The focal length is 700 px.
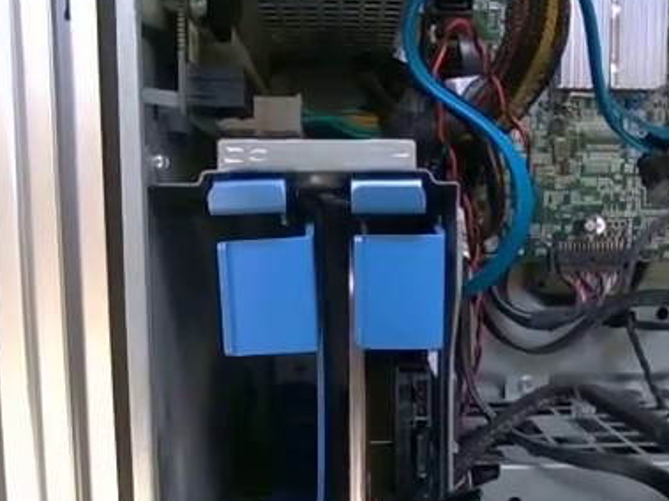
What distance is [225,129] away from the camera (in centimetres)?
18.9

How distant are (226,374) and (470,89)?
0.131 metres

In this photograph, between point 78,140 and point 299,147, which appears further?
point 78,140

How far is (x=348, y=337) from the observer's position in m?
0.174

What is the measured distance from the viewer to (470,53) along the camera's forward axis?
0.847ft

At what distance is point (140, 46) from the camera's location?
150 millimetres

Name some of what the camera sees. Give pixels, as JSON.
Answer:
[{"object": "blue cable", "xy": [512, 142]}]

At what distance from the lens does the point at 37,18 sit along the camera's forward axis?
308 mm

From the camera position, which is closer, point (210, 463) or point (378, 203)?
point (378, 203)

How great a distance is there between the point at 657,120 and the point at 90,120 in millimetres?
241

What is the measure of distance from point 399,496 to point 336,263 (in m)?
0.059

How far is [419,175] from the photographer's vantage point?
0.159 meters

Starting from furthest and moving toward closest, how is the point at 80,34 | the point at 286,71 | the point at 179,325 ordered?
the point at 80,34
the point at 286,71
the point at 179,325

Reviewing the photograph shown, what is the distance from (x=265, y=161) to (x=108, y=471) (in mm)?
209

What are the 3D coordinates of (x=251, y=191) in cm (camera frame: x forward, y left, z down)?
(15.6, 1.8, -1.3)

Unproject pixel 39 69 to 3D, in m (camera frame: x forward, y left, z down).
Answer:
(0.308, 0.125, -0.076)

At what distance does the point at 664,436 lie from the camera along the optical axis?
230 millimetres

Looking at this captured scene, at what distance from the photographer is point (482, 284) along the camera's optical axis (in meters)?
0.214
